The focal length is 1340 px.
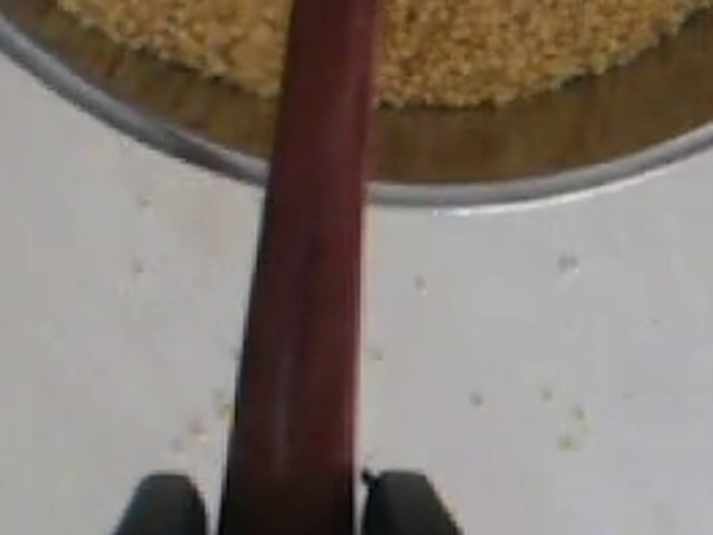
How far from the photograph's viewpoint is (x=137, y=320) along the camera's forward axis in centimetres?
20.7

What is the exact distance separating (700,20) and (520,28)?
21mm

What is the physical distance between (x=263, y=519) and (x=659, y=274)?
136 millimetres

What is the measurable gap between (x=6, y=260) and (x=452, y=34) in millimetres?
83

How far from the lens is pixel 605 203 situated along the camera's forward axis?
0.716 feet

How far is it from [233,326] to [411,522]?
0.108 m

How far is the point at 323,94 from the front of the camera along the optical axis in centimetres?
10.7

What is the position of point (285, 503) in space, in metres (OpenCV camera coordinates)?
(-0.006, 0.018, 0.104)

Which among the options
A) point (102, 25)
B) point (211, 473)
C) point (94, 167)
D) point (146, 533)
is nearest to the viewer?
point (146, 533)

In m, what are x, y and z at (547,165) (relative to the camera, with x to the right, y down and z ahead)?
(0.020, -0.011, 0.142)

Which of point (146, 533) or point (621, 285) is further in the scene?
point (621, 285)

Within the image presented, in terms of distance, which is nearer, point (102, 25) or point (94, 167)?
point (102, 25)

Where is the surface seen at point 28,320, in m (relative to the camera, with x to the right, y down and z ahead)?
(-0.050, 0.008, 0.202)

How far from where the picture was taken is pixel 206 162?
0.130 m

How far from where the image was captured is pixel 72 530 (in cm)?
22.0

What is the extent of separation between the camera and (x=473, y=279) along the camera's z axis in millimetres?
218

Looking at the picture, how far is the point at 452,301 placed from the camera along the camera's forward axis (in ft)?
0.718

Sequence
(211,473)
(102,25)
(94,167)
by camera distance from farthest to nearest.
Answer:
(211,473), (94,167), (102,25)

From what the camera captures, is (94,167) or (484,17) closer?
(484,17)

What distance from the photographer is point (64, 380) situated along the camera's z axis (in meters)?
0.208

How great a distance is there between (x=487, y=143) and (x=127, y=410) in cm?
9.2

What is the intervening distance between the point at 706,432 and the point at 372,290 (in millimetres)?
70

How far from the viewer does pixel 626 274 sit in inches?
8.85
